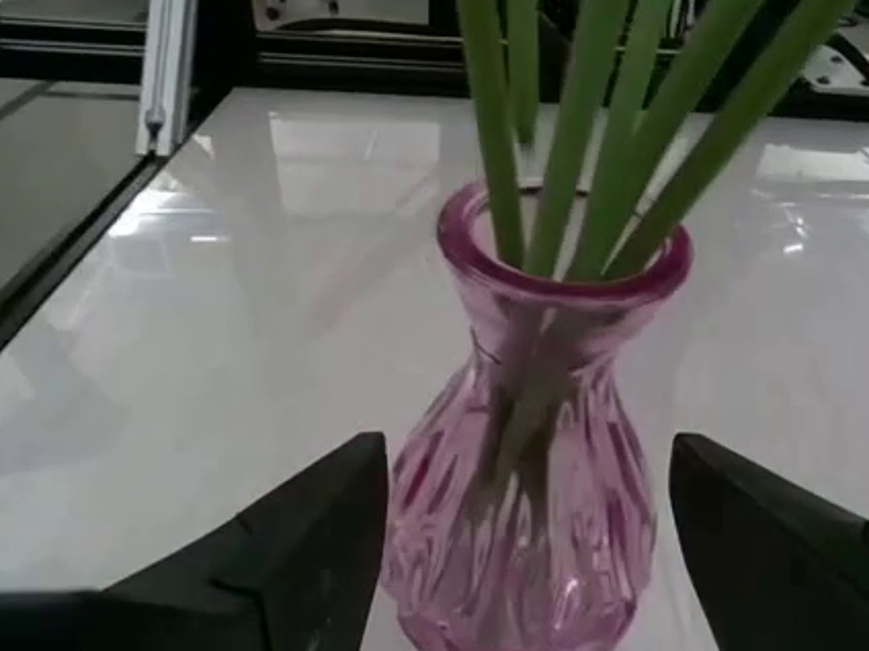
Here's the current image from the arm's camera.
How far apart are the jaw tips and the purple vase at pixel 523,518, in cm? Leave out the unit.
1.8
